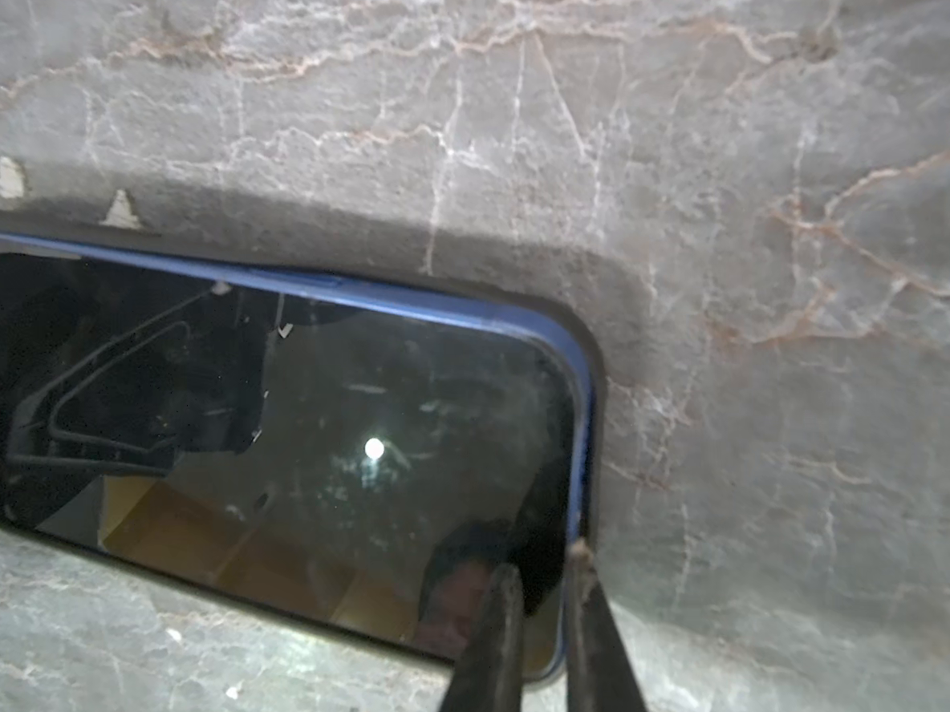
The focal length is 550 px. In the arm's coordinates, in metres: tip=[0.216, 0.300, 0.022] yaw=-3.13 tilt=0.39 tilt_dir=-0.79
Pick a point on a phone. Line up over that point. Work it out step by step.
Phone: pixel (298, 438)
Spot straight below the gripper: (541, 581)
Gap right in the image: about -0.048 m
Gap up in the image: about 0.021 m
Image right, in the arm's axes = (cos(yaw), sin(yaw)) = (cos(-3.13), sin(-3.13)) = (-1.000, -0.012)
Image up, in the arm's axes = (-sin(yaw), cos(yaw)) = (0.012, -1.000)
Move = gap right * image right + gap up * image up = -0.048 * (-1.000, -0.012) + 0.021 * (0.012, -1.000) = (0.048, -0.020) m
New position = tip + move = (0.216, 0.300) + (0.048, -0.020) = (0.264, 0.280) m
Distance to move = sqrt(0.048^2 + (-0.020)^2) = 0.052 m
Already lined up (within 0.02 m)? 0.052 >= 0.02, so no
